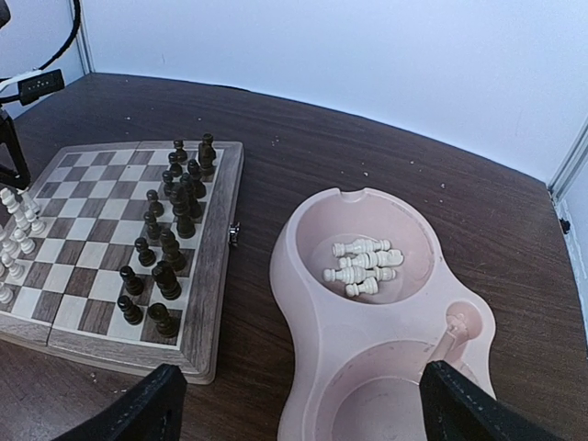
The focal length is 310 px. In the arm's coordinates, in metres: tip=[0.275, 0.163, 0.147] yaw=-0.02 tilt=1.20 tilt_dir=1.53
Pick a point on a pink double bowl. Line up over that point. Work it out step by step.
Pink double bowl: at (364, 348)
Where the gripper would land: (293, 423)
Offset right in the image ≈ 0.046 m
Offset up in the image ≈ 0.047 m
Image right, in the arm's axes = (cos(yaw), sin(yaw)) = (cos(-0.02), sin(-0.02)) = (1.000, -0.020)
Image up, in the arm's axes = (-sin(yaw), cos(yaw)) = (0.020, 1.000)
Move = offset right × image right + offset up × image up = 0.046 × (1.000, -0.020) + 0.047 × (0.020, 1.000) = (0.047, 0.046) m
Target = tip + move = (0.275, 0.163) + (0.047, 0.046) = (0.322, 0.209) m
Distance to move = √(0.047² + 0.046²) = 0.066 m
Already lined up (within 0.02 m)? 0.066 ≥ 0.02, so no
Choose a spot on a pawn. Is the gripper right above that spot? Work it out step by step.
Pawn: at (131, 311)
Where the gripper would land: (293, 423)
Offset right in the image ≈ -0.122 m
Offset up in the image ≈ 0.069 m
Image right, in the arm's axes = (cos(yaw), sin(yaw)) = (cos(-0.02), sin(-0.02)) = (1.000, -0.020)
Image up, in the arm's axes = (-sin(yaw), cos(yaw)) = (0.020, 1.000)
Move = offset right × image right + offset up × image up = -0.122 × (1.000, -0.020) + 0.069 × (0.020, 1.000) = (-0.121, 0.071) m
Target = tip + move = (0.275, 0.163) + (-0.121, 0.071) = (0.154, 0.234) m
Distance to move = √((-0.121)² + 0.071²) = 0.140 m
Lined up (within 0.02 m)? 0.140 ≥ 0.02, so no
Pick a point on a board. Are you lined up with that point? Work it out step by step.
Board: at (62, 312)
Where the gripper would land: (293, 423)
Offset right in the image ≈ -0.198 m
Offset up in the image ≈ 0.062 m
Image right, in the arm's axes = (cos(yaw), sin(yaw)) = (cos(-0.02), sin(-0.02)) = (1.000, -0.020)
Image up, in the arm's axes = (-sin(yaw), cos(yaw)) = (0.020, 1.000)
Move = offset right × image right + offset up × image up = -0.198 × (1.000, -0.020) + 0.062 × (0.020, 1.000) = (-0.197, 0.066) m
Target = tip + move = (0.275, 0.163) + (-0.197, 0.066) = (0.078, 0.229) m
Distance to move = √((-0.197)² + 0.066²) = 0.208 m
Lined up (within 0.02 m)? 0.208 ≥ 0.02, so no
